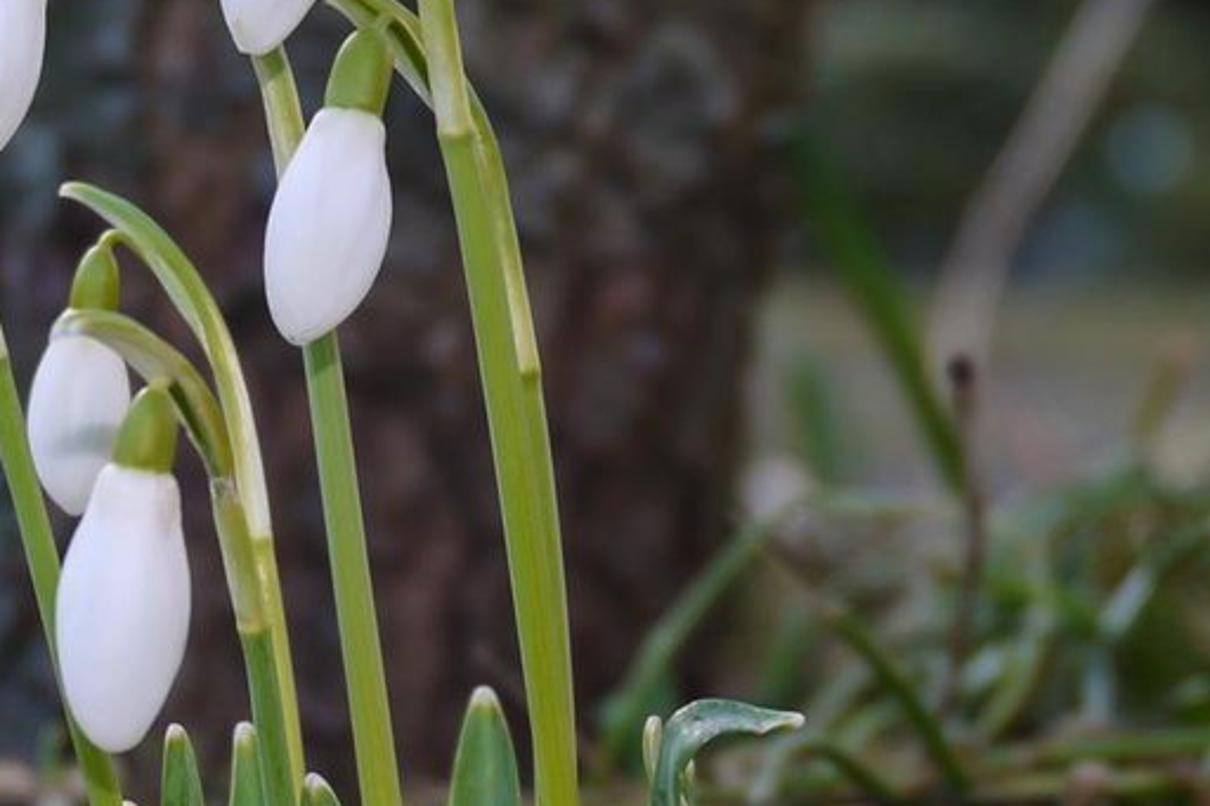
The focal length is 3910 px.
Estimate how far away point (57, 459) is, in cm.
29.4
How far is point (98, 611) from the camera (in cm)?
26.9
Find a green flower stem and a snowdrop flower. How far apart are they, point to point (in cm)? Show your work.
Green flower stem: at (521, 476), depth ≈ 28.5 cm
Snowdrop flower: at (126, 585), depth ≈ 26.8 cm
Offset across the image ≈ 3.0 cm
Depth offset = 28.5 − 26.8 = 1.7 cm
Distance = √(offset across the image² + depth offset²) = √(3.0² + 1.7²) = 3.4 cm
